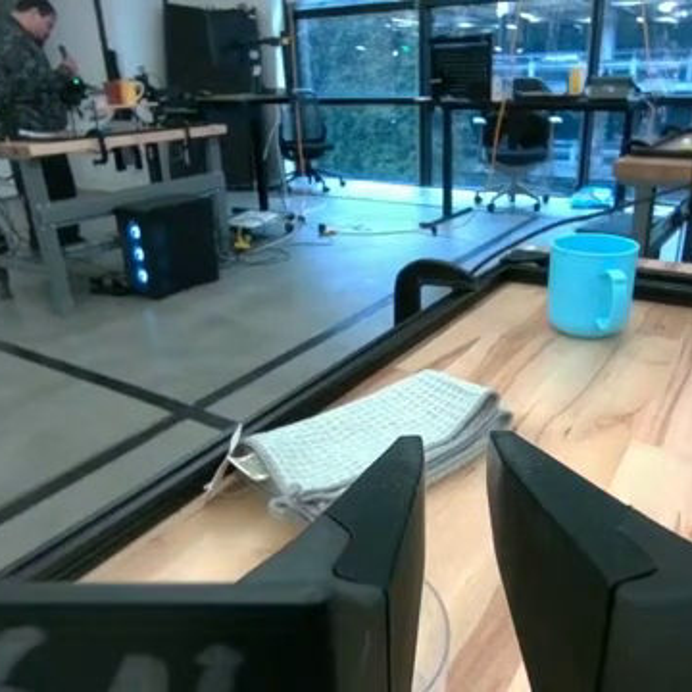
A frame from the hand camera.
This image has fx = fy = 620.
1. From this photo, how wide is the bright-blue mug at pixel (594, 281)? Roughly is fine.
Approximately 0.08 metres
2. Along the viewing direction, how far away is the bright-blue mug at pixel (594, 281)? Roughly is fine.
Approximately 0.60 metres
